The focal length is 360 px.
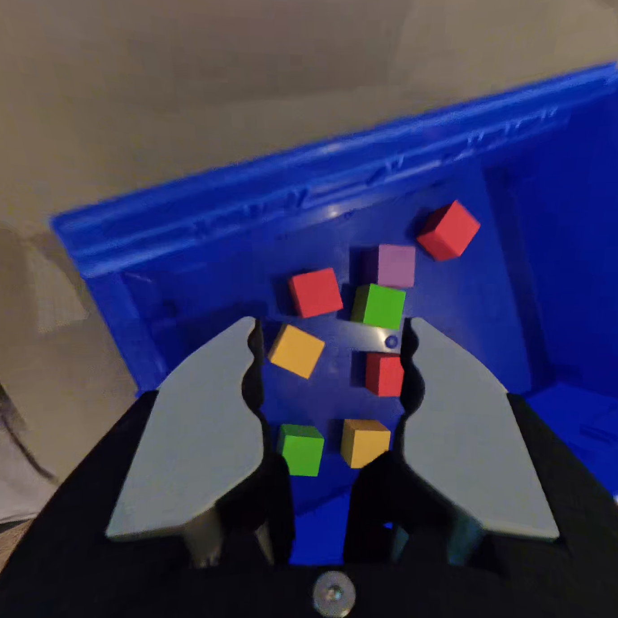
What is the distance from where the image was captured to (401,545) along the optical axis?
0.19 metres

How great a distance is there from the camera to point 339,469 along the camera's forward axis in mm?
247

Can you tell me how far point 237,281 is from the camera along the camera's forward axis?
0.23 meters

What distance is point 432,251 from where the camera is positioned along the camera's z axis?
25.5cm

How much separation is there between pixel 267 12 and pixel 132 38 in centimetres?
8.0

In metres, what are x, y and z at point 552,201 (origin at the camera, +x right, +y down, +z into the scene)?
(0.169, -0.072, 0.247)

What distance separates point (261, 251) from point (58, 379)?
0.454 feet

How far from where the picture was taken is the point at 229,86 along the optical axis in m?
0.23

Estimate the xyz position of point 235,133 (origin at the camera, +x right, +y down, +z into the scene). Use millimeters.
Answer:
(-43, -104, 235)

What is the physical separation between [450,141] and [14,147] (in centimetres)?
22.5

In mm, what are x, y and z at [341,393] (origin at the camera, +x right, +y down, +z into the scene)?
(24, 61, 247)

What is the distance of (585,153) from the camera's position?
220 mm

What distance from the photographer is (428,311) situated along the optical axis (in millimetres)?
261

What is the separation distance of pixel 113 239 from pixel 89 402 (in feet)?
0.40

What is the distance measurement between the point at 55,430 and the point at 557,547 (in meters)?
0.25

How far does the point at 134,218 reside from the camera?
0.14 m

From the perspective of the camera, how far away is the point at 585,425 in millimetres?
228

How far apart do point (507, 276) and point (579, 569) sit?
0.26m
